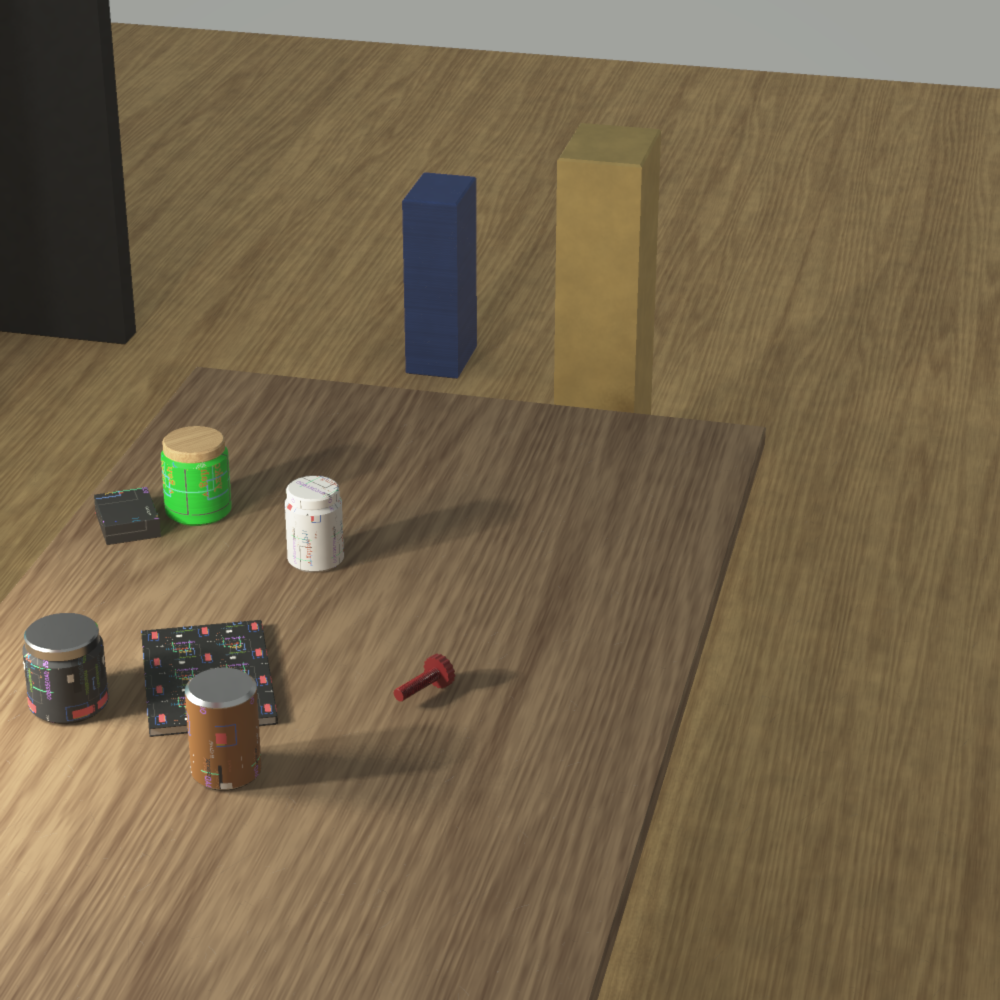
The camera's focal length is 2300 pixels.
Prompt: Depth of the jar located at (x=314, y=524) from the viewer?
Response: Approximately 9.1 feet

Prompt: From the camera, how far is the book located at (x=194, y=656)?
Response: Approximately 8.6 feet

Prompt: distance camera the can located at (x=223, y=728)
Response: Approximately 7.8 feet

